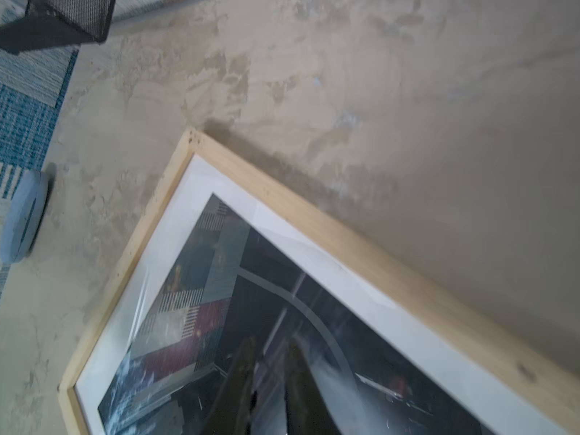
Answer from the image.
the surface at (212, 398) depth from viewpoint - 8 inches
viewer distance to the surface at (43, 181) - 16 inches
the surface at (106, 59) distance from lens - 16 inches
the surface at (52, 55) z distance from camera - 19 inches
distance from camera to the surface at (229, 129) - 10 inches
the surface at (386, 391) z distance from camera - 6 inches
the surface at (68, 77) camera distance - 20 inches
